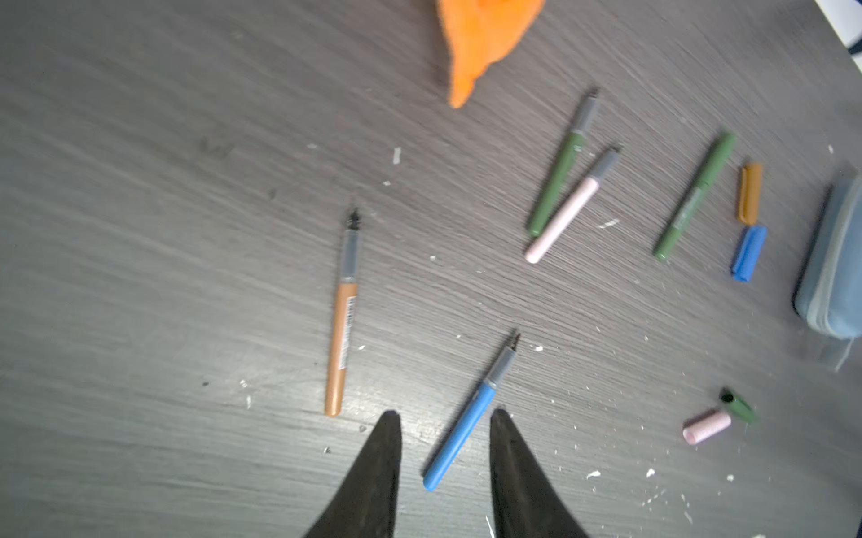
The horizontal offset in the image from the tool tip to the blue pen near x=466, y=419 is 0.020 m to the right.
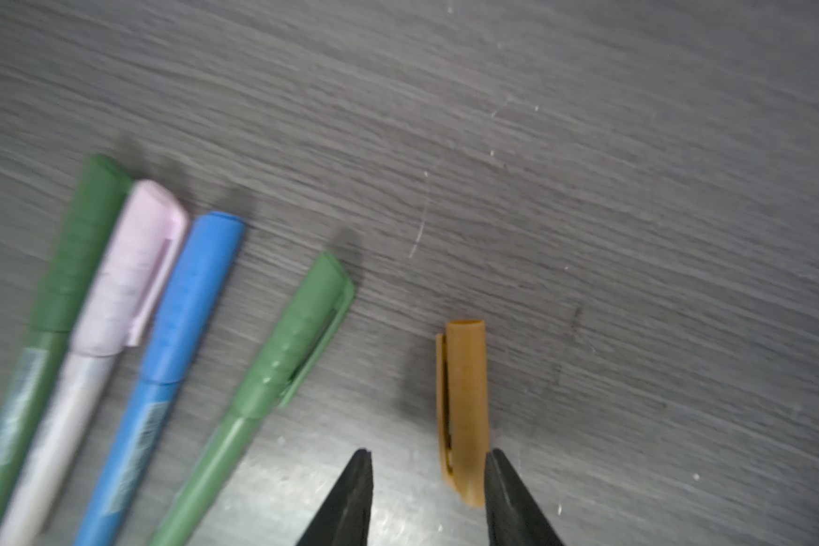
The horizontal offset in the image from the tool tip to the orange-brown pen cap near x=466, y=399 is 0.013 m to the right.
